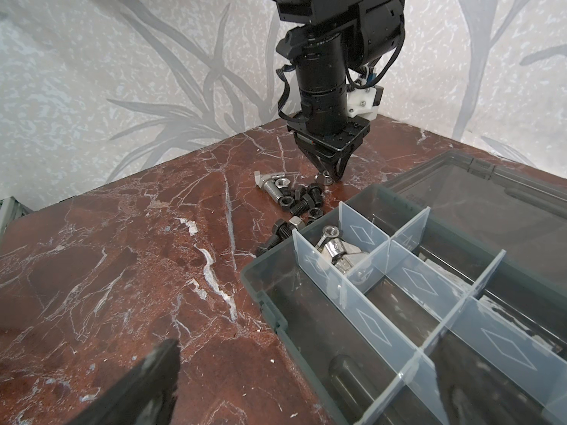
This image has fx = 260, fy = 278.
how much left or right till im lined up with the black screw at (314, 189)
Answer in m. 0.020m to the right
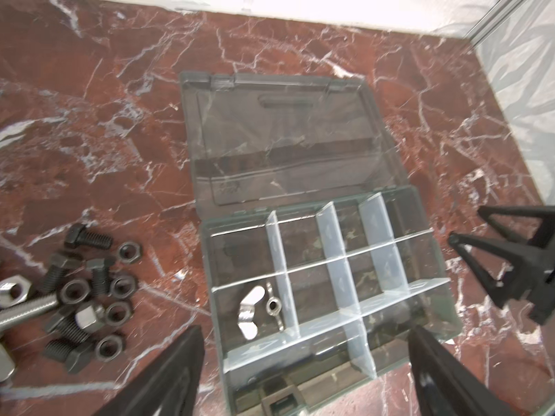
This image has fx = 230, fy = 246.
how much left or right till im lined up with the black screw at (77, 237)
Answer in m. 0.222m to the left
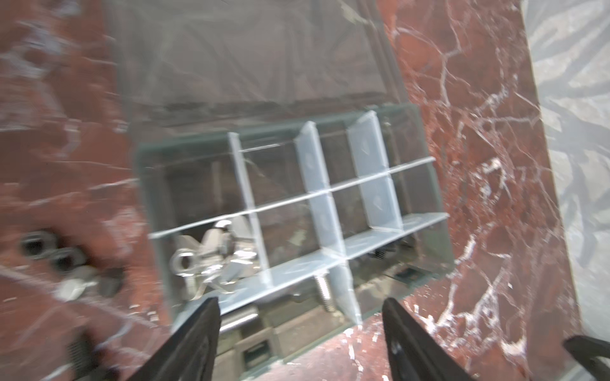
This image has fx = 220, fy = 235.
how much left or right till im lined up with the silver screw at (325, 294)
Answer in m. 0.025m to the right
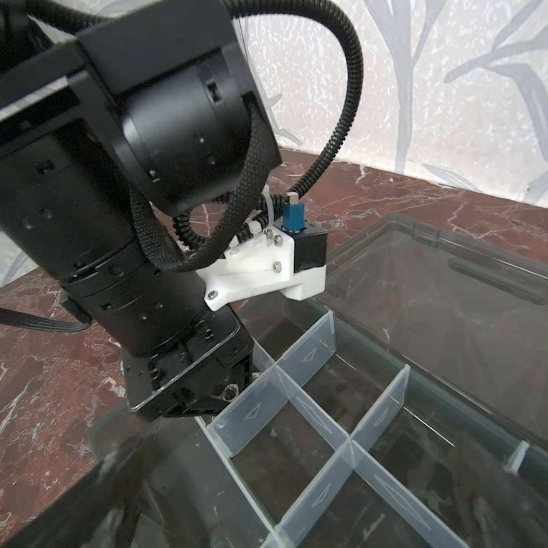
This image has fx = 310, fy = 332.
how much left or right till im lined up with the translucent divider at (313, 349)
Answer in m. 0.019m to the right
